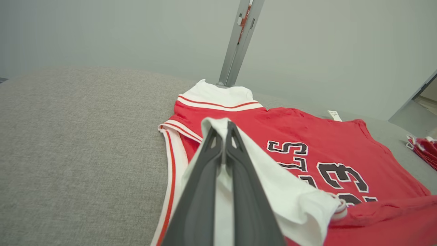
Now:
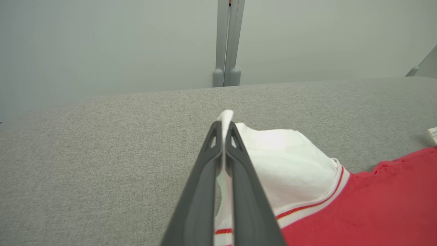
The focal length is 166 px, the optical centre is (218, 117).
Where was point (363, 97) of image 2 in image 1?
[324, 116]
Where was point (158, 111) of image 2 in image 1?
[174, 85]
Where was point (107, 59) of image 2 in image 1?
[133, 53]
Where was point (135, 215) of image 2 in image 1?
[151, 128]
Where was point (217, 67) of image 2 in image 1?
[220, 81]
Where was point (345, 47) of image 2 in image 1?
[324, 91]
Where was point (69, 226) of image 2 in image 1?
[104, 123]
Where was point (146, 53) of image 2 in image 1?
[166, 56]
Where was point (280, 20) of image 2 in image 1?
[275, 58]
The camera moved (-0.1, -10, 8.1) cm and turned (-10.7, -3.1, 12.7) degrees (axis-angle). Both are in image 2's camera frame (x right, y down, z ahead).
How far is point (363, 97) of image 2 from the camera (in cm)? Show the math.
In image 1: (324, 116)
Lens distortion: too large to triangulate
Depth by eye ≈ 30.5 cm
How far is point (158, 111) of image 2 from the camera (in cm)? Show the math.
In image 1: (174, 85)
Lens distortion: small
Corrected for the turn = (174, 85) rotated by (10.7, 3.1, -12.7) degrees = (172, 62)
Parallax in y = 62 - 111 = -49 px
Pixels from centre = 62 - 117 = -55 px
Depth = (focal length × move down - pixels from centre × move ahead) / parallax = (166 × (-10) - (-55) × 8.1) / (-49) = (-1660 - (-445.5)) / (-49) = -1214.5 / (-49) = 24.8 cm
